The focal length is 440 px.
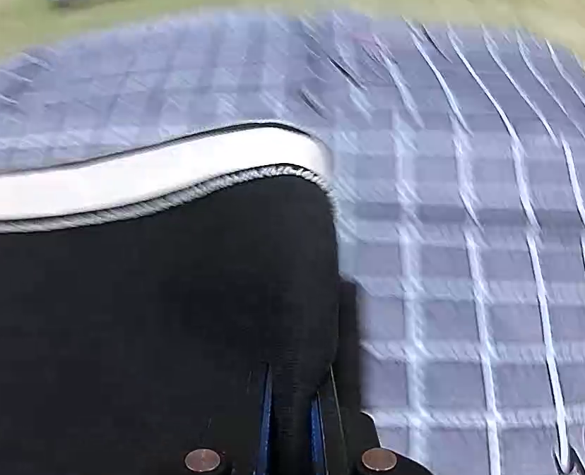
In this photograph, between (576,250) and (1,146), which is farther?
(1,146)

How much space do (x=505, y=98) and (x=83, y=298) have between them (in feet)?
1.203

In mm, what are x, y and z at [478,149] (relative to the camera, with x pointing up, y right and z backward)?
(65, 133, -290)

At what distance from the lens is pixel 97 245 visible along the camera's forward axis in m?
0.175

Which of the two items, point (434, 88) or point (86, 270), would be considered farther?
point (434, 88)

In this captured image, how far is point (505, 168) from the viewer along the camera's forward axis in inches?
10.95

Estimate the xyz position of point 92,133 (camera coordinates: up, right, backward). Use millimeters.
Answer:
(86, -160, -318)

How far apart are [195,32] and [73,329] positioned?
373 millimetres

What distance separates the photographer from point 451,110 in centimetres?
32.9

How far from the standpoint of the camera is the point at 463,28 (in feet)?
1.423

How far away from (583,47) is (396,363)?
538 millimetres

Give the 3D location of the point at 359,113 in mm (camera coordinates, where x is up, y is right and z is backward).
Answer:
(96, 52, -326)

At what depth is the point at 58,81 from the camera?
39.6 cm

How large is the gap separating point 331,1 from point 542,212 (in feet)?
1.227

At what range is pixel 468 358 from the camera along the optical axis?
21.1cm

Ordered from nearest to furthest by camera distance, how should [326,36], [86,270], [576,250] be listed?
[86,270] → [576,250] → [326,36]

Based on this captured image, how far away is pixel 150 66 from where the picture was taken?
39.4 centimetres

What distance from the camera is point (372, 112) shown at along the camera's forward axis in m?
0.326

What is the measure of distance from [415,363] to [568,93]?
0.341m

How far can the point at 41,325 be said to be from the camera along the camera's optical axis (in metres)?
0.158

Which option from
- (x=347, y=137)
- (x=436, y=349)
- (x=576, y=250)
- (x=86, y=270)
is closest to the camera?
(x=86, y=270)

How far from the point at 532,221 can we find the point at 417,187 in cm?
8.1

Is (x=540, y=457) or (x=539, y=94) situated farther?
(x=539, y=94)
